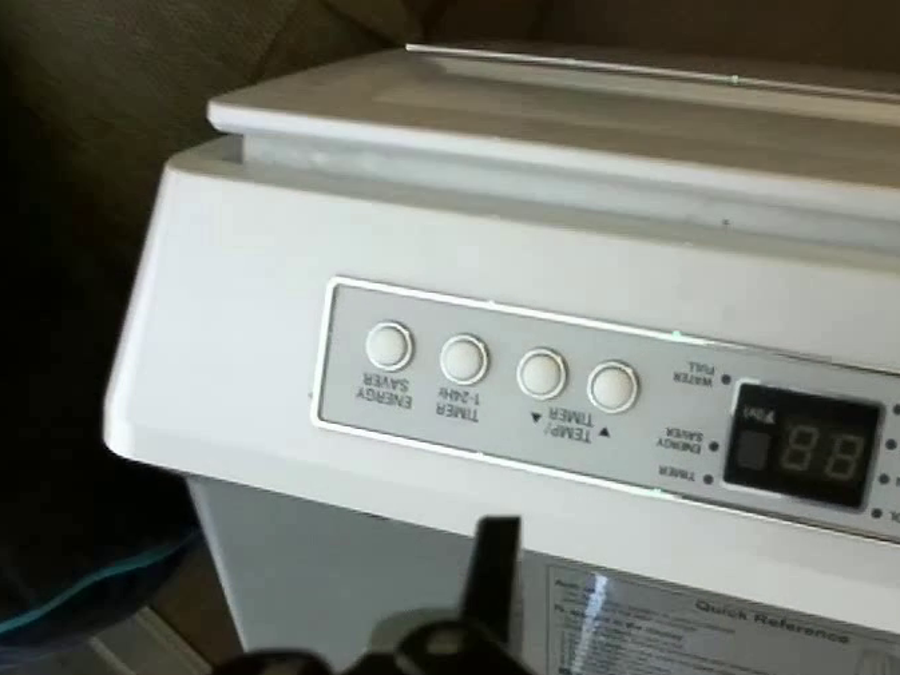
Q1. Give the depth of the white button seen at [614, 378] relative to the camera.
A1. 29.7 centimetres

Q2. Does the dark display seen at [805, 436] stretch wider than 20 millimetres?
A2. yes

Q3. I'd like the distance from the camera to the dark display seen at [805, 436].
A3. 28.5 centimetres

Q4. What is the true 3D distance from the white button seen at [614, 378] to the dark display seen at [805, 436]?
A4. 5.9 centimetres

